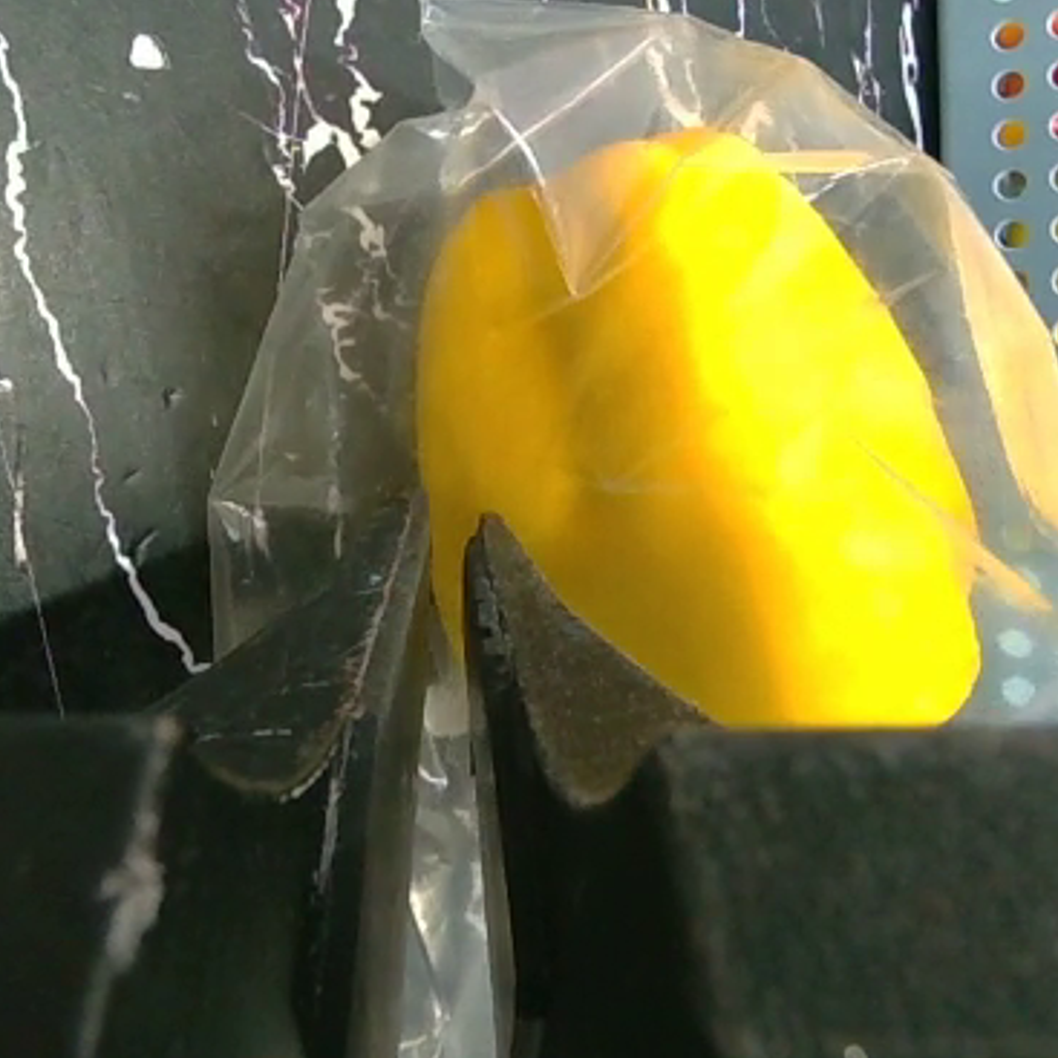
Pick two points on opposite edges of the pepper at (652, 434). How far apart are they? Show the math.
Physical size: about 7.0 cm
Opposite edges: (420, 445), (938, 421)
Apparent size = sqrt((938 - 420)^2 + (445 - 421)^2) = 519 px
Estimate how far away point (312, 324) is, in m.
0.153
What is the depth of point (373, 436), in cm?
15.8
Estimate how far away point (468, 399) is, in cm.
14.6
